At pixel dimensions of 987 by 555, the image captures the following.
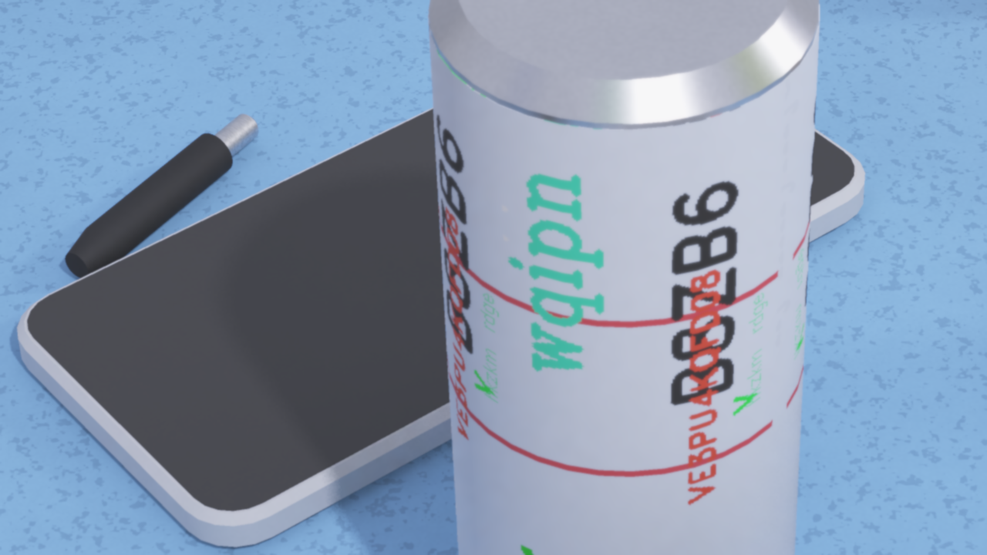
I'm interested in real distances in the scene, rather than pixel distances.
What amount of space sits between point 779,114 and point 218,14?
257 mm

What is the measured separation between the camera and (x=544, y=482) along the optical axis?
43.4 cm

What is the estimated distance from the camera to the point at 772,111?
39.7 centimetres

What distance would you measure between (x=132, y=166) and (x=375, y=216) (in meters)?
0.057

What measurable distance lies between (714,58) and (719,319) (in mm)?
41

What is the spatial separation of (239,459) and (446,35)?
13.8cm

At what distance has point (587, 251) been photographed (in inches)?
15.86

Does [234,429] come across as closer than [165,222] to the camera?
Yes

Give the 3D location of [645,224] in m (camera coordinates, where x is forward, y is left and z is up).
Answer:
(0.399, -0.020, 0.007)

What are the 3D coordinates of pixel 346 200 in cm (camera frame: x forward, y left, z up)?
(57.2, 2.8, 1.5)

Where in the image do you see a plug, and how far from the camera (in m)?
(159,197), 0.575 m

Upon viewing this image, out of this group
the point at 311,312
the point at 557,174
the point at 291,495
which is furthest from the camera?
the point at 311,312

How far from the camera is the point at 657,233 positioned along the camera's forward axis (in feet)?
1.314

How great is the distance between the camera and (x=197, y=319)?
54.7cm

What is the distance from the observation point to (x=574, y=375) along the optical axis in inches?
16.47

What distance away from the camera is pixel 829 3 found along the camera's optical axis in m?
0.630

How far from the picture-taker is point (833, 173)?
57.3cm

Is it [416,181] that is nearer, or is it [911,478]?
[911,478]
